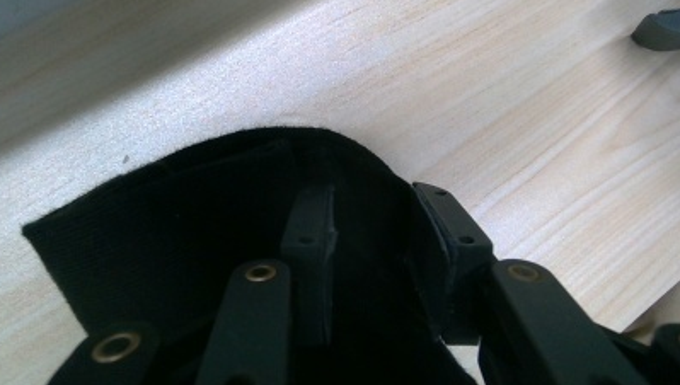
Query: Does pixel (471, 235) fall at a range of less than 3.8 centimeters from the camera?
A. No
B. Yes
Result: A
Query: Does pixel (375, 229) fall at a range of less than 13 centimeters from the camera?
A. No
B. Yes
Result: B
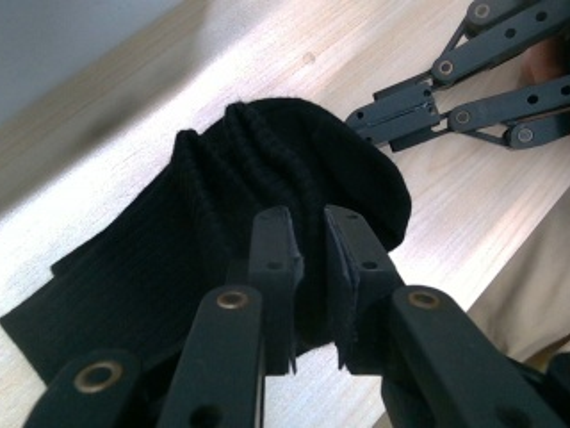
Query: Does pixel (529, 330) fall at a range of less than 26 centimeters from the camera?
A. Yes
B. No
Result: B
Query: Does pixel (70, 97) fall at a range of less than 20 centimeters from the camera?
A. Yes
B. No
Result: A
